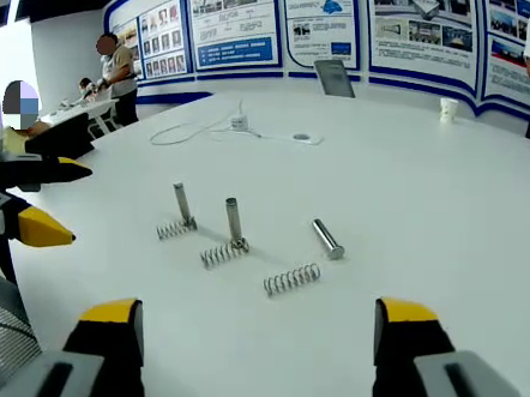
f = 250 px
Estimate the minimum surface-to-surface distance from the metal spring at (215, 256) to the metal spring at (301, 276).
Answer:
1.9 inches.
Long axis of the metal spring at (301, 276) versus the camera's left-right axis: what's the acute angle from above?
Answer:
20 degrees.
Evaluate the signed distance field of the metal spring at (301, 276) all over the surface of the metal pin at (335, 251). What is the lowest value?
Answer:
0.6 inches.
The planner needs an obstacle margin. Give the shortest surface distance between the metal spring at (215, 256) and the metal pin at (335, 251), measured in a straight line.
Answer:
3.0 inches.
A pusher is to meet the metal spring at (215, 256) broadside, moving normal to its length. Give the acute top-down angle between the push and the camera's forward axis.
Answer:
31 degrees.
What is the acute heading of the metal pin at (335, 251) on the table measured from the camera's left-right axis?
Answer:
71 degrees.
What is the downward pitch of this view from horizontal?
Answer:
32 degrees.
